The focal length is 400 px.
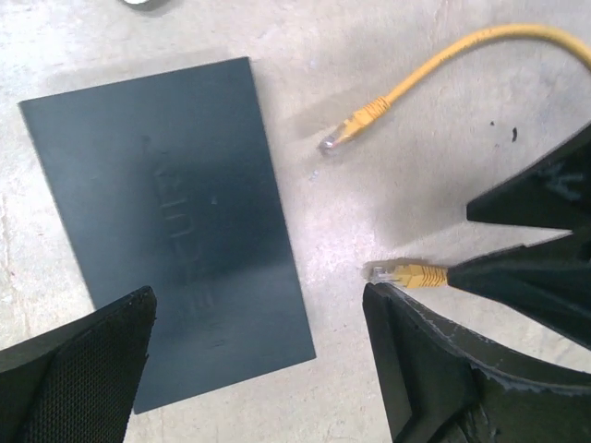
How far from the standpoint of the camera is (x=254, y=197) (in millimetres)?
191

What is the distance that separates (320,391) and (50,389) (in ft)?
0.670

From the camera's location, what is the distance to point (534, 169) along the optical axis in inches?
7.53

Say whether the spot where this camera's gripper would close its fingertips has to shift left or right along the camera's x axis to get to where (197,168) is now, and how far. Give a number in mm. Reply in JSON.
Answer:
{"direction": "left", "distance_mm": 35}

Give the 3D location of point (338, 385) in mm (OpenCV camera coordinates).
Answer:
(27, 105, 254)

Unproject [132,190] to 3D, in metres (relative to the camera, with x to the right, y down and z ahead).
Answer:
(-0.074, -0.014, 0.178)

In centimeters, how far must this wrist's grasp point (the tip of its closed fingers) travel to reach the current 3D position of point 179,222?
6.3

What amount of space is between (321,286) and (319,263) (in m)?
0.015

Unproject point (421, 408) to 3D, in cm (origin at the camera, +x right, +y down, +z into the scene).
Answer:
(3.1, 4.6, 9.8)

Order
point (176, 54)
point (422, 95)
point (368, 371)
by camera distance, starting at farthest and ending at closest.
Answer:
point (368, 371)
point (422, 95)
point (176, 54)

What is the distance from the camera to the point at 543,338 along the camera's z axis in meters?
0.286

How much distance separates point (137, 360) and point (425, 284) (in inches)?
6.93

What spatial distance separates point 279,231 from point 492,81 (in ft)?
0.515

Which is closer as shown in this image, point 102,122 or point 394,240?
point 102,122

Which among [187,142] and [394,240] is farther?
[394,240]

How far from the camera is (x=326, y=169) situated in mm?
223

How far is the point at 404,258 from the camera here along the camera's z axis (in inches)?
9.68

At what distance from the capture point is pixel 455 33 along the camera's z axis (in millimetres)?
225

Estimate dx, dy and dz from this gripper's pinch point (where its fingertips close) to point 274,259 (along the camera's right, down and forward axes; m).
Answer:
(0.000, -0.006, 0.052)

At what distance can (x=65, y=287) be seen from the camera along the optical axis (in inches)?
7.99

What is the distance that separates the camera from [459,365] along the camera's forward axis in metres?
0.079

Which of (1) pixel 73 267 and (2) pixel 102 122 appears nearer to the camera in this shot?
(2) pixel 102 122

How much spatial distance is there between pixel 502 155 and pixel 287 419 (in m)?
0.214

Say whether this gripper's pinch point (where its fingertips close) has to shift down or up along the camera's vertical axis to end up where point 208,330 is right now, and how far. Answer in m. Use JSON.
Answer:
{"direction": "down", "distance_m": 0.030}

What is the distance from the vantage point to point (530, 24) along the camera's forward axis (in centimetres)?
23.4

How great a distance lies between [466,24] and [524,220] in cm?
11.4

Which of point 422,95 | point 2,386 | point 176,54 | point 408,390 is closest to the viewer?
point 2,386
